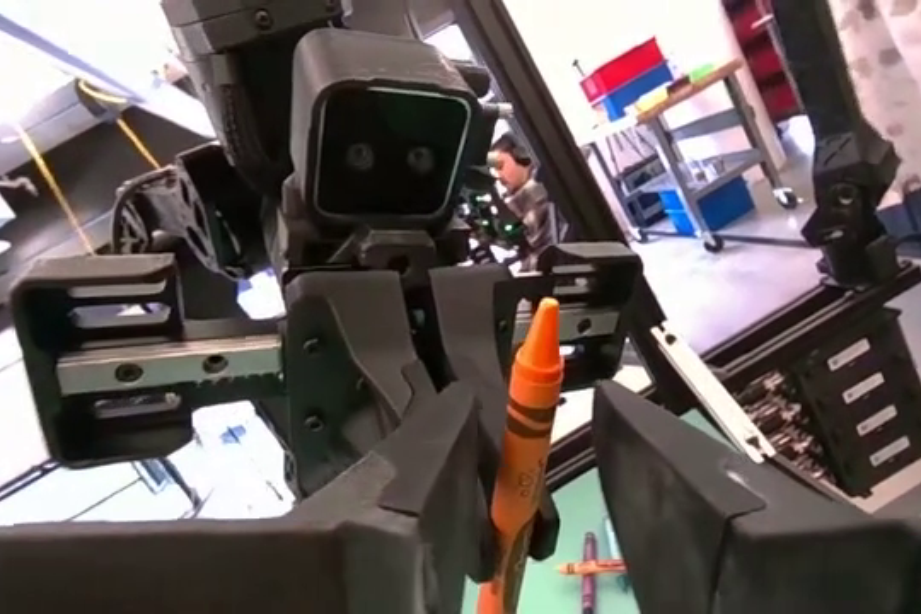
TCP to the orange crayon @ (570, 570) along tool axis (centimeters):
25.2
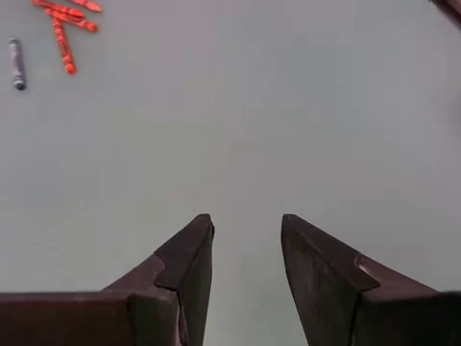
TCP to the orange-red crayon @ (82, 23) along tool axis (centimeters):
30.0
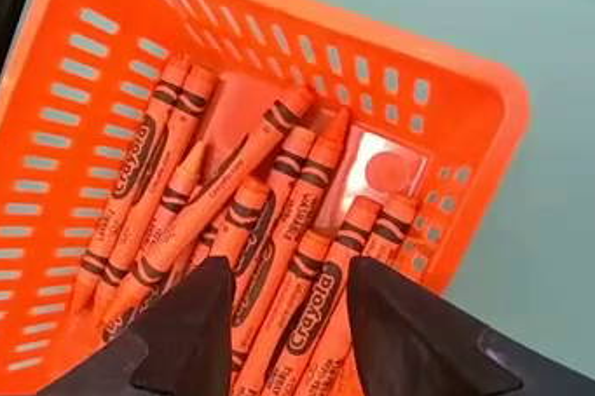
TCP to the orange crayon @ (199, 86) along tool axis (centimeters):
7.0
